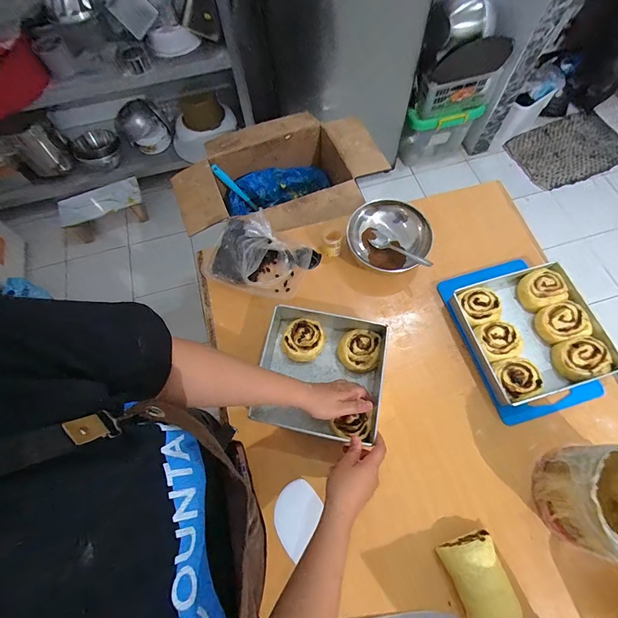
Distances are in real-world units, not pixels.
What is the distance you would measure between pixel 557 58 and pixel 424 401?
2.107m

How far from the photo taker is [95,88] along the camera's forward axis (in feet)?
4.150

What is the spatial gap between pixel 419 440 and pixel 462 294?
0.938 ft

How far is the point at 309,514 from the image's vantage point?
1.761ft

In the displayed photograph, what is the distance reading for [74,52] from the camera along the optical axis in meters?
1.153

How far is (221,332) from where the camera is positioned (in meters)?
0.674

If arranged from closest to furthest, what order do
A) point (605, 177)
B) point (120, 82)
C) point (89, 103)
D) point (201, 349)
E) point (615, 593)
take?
1. point (201, 349)
2. point (615, 593)
3. point (120, 82)
4. point (89, 103)
5. point (605, 177)

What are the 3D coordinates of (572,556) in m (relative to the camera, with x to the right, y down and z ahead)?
(0.408, 0.384, 0.520)

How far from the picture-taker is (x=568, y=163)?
166.6 cm

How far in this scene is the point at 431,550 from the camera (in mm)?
525

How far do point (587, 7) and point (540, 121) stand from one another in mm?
594

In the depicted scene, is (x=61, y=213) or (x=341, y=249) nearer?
(x=341, y=249)

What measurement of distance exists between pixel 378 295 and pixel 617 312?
1295mm

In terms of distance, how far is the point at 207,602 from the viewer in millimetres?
235

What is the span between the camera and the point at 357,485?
46.0 centimetres

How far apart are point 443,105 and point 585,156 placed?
81.9 centimetres

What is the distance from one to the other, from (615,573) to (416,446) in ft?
1.042

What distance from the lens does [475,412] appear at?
0.599 meters

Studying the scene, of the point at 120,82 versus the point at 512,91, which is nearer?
the point at 120,82

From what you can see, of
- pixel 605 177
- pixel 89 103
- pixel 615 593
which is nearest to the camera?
pixel 615 593

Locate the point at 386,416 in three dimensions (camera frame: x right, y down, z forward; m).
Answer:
(0.140, 0.194, 0.610)

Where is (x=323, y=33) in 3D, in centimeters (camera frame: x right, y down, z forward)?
(5.8, -111.5, 135.9)
